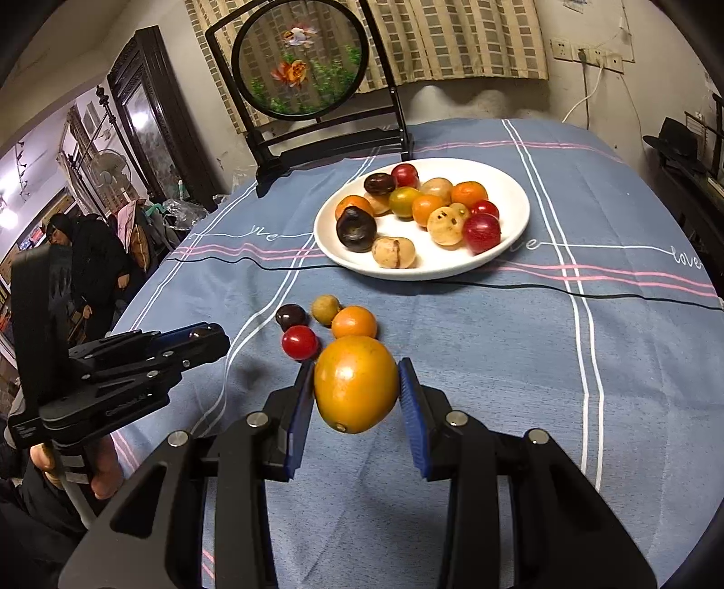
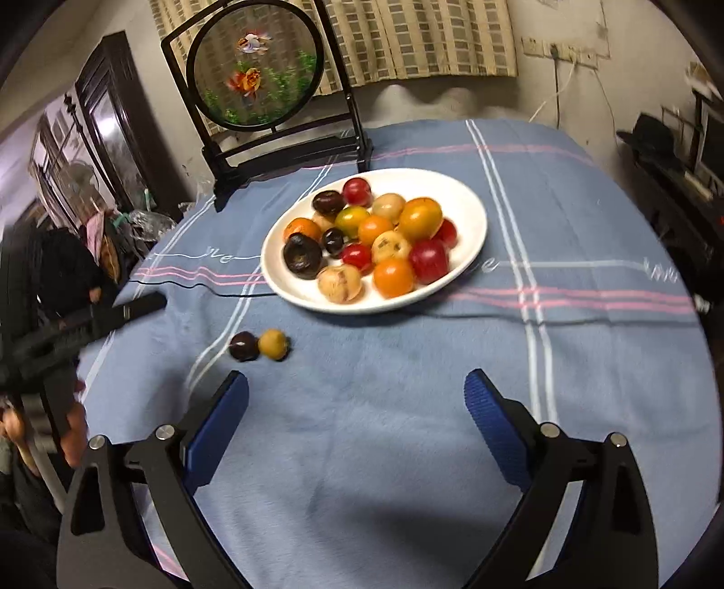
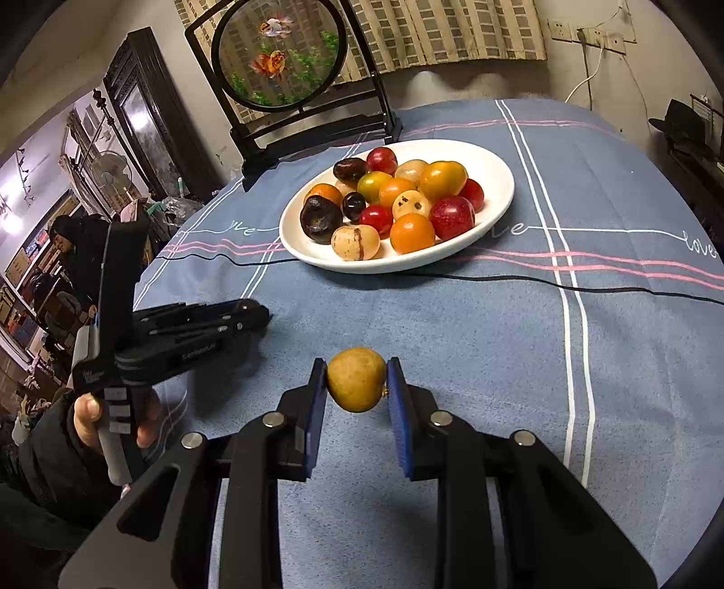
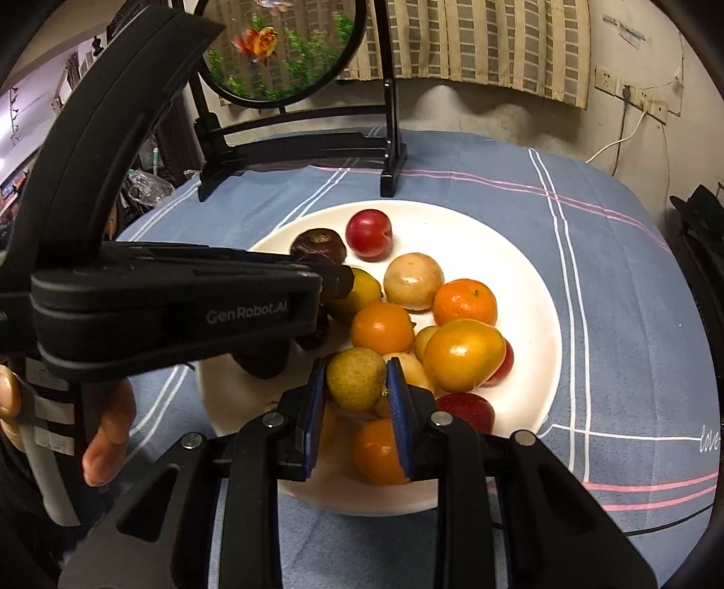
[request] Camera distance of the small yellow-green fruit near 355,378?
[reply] About 0.111 m from the camera.
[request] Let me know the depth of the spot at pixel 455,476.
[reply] That's 0.053 m.
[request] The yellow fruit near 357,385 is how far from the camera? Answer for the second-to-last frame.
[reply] Maybe 0.111 m.
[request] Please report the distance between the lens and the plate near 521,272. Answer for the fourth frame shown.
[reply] Roughly 0.186 m from the viewpoint.
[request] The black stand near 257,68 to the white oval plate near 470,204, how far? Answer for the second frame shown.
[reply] Roughly 0.467 m in a straight line.
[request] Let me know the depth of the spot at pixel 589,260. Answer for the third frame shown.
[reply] The spot at pixel 589,260 sits about 0.161 m away.
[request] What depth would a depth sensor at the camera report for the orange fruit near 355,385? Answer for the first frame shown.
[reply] About 0.098 m from the camera.
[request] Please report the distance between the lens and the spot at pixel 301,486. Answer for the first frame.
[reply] 0.158 m, roughly.
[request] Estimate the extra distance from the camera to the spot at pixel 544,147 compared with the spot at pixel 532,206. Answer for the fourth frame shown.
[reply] About 0.435 m.
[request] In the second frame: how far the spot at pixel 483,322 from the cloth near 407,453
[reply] They're about 0.119 m apart.
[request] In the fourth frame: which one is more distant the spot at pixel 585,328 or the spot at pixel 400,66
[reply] The spot at pixel 400,66 is further away.
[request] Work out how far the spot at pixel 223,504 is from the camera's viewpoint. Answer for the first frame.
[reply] Looks like 0.042 m.
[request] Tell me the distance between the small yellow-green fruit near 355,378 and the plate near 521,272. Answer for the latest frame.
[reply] Looks like 0.155 m.
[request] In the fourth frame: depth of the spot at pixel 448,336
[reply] Around 0.127 m.
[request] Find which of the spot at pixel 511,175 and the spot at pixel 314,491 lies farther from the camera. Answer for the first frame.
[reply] Probably the spot at pixel 511,175.
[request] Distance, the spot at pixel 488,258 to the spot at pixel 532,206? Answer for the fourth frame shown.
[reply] It comes to 0.134 m.
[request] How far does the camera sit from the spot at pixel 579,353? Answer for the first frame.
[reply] It's about 0.158 m away.
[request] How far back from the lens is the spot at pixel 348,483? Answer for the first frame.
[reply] Depth: 0.154 m.
